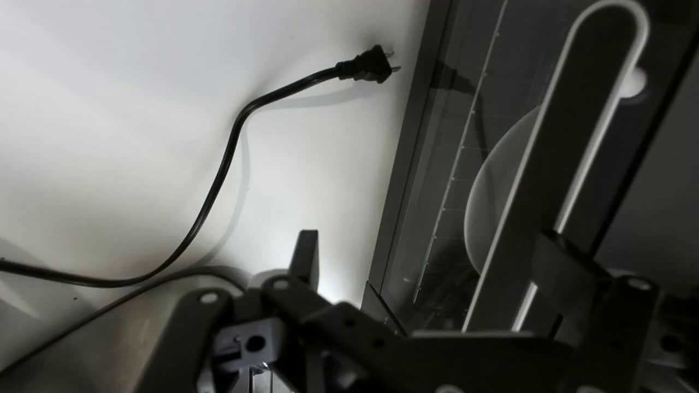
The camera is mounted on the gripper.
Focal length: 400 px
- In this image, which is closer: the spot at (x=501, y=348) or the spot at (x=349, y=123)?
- The spot at (x=501, y=348) is in front.
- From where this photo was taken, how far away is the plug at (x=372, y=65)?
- The depth is 29.2cm.
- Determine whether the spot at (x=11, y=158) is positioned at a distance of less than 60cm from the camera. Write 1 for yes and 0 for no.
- 1
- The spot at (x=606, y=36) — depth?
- The spot at (x=606, y=36) sits about 13.4cm away.
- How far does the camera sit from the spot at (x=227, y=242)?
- Maybe 35.8cm.
